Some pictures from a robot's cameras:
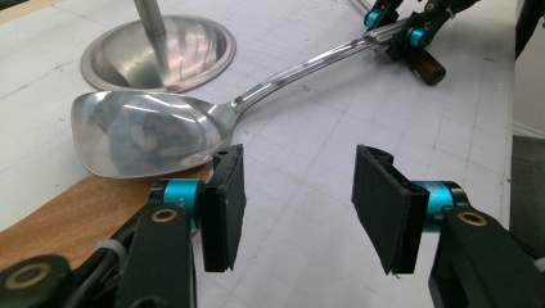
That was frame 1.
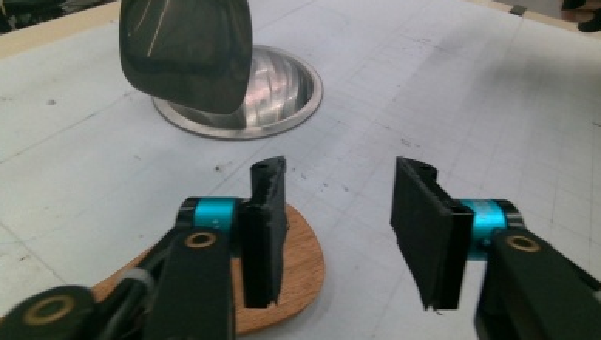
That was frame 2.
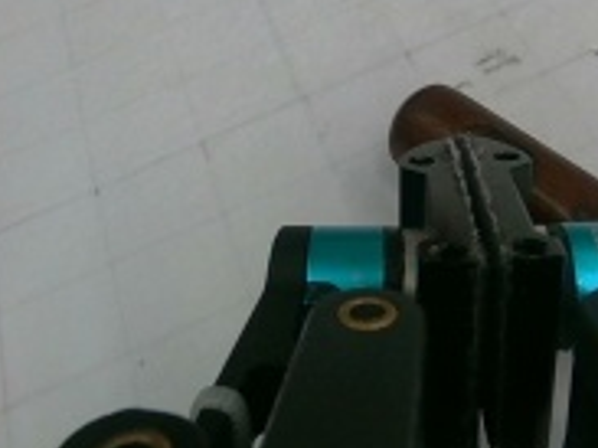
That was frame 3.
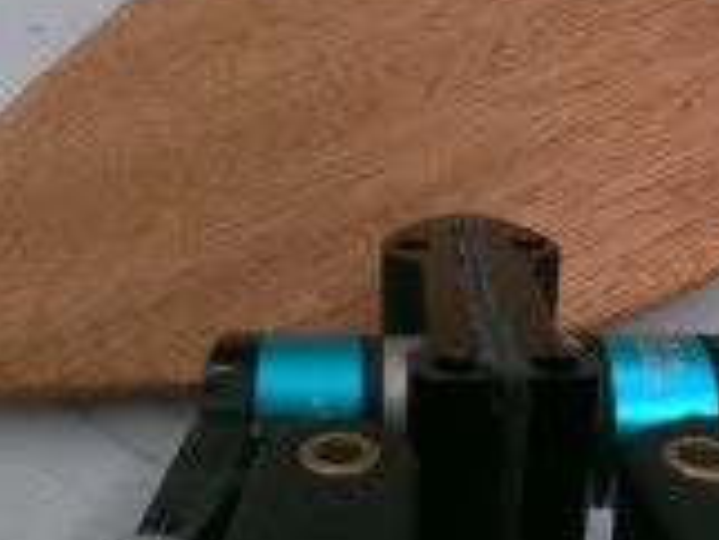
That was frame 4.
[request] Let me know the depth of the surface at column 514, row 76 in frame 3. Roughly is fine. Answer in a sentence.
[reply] I'd estimate 14 cm.
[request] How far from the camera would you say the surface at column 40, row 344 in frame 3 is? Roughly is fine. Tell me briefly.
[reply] 14 cm or so.
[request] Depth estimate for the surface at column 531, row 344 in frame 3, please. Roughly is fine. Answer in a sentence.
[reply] That's 7 cm.
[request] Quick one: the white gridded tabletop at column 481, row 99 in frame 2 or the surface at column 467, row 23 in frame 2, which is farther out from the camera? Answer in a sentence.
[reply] That's the surface at column 467, row 23 in frame 2.
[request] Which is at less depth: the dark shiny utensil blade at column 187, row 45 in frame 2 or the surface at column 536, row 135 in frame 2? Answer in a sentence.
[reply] It looks like the dark shiny utensil blade at column 187, row 45 in frame 2 is nearer.
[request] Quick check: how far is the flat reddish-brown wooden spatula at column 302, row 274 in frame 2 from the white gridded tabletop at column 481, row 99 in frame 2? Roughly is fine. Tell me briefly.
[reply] Roughly 26 cm in a straight line.
